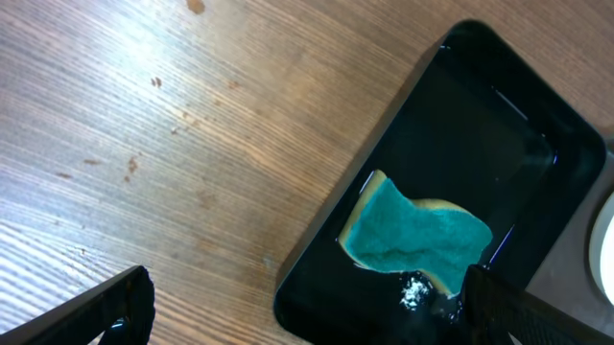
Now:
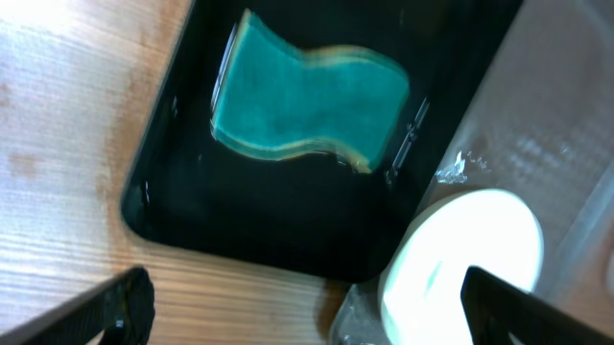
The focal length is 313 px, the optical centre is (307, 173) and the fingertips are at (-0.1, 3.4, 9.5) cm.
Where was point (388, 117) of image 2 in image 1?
[471, 261]
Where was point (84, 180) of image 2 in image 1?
[237, 267]
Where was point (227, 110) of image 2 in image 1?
[357, 238]
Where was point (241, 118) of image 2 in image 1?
[365, 245]
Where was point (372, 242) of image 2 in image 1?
out of view
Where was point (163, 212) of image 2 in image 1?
[288, 304]
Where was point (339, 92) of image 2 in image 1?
[438, 235]
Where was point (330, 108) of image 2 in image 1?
[430, 246]
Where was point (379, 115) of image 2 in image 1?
[464, 258]
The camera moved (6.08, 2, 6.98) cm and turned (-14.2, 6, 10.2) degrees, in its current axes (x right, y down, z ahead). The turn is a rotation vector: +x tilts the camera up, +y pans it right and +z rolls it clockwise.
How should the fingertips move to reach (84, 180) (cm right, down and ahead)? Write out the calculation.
Same point in image 1: (237, 267)
Lens distortion: small
Without the rotation = (237, 267) rotated by (14.2, -6, -10.2) degrees = (217, 202)
Shift in x = 217 - 84 = 133 px
Pixels from centre = 217 - 307 = -90 px
Depth = (focal length * move right - pixels from centre * move ahead) / shift = (313 * 6.08 - (-90) * 6.98) / 133 = (1903.04 - (-628.2)) / 133 = 2531.24 / 133 = 19.0 cm
Right of the camera ~ -13.7 cm
Down from the camera ~ 0.5 cm
Offset = (right, down, depth) - fingertips = (-13.7, 0.5, 19.0) - (-0.1, 3.4, 9.5) = (-13.6, -2.9, 9.5) cm
Is that point where the fingertips would close? no
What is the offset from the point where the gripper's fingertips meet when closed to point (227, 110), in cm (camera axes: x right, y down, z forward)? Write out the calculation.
Same point in image 1: (357, 238)
Lens distortion: small
Without the rotation = (357, 238) rotated by (14.2, -6, -10.2) degrees = (327, 153)
Shift in x = 327 - 227 = 100 px
Pixels from centre = 327 - 307 = 20 px
Depth = (focal length * move right - pixels from centre * move ahead) / shift = (313 * 6.08 - 20 * 6.98) / 100 = (1903.04 - 139.6) / 100 = 1763.44 / 100 = 17.6 cm
Right of the camera = (x - centre x) * depth / focal length = (227 - 307) * 17.6 / 313 = -4.5 cm
Down from the camera = (y - centre y) * depth / focal length = (110 - 173) * 17.6 / 313 = -3.5 cm
Offset = (right, down, depth) - fingertips = (-4.5, -3.5, 17.6) - (-0.1, 3.4, 9.5) = (-4.4, -6.9, 8.1) cm
Is that point where the fingertips would close? no
